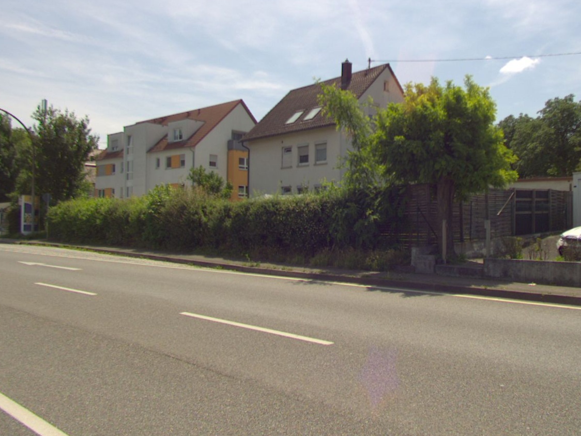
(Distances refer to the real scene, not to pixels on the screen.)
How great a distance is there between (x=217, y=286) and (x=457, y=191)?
6.23 metres

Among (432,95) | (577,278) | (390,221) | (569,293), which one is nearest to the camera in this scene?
(569,293)

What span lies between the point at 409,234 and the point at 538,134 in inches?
1425

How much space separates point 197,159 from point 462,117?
41.8 meters

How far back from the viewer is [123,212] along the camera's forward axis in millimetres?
25474

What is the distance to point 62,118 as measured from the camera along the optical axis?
40.3m

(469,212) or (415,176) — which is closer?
(415,176)

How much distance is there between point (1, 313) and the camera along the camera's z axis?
863 cm

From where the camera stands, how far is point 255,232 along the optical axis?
15.8 meters

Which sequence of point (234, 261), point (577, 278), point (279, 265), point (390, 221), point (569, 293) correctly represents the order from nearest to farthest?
point (569, 293), point (577, 278), point (390, 221), point (279, 265), point (234, 261)

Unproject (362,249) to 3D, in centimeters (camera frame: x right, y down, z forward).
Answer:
(186, 78, 1308)

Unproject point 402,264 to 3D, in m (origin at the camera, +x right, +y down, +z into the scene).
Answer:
(2.63, 1.06, 11.89)

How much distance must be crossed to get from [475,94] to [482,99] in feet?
3.78

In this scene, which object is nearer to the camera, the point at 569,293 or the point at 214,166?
the point at 569,293

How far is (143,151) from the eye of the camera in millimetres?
56409

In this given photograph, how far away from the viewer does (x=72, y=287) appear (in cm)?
1163

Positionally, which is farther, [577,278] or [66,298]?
[66,298]

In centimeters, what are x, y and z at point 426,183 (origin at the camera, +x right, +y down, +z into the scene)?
(328, -81, 1216)

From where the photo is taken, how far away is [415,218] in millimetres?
12745

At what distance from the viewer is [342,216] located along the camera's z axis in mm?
12842

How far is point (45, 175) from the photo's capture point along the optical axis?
38.8 metres

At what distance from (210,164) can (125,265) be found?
3587cm

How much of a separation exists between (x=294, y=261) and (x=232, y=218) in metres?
3.67
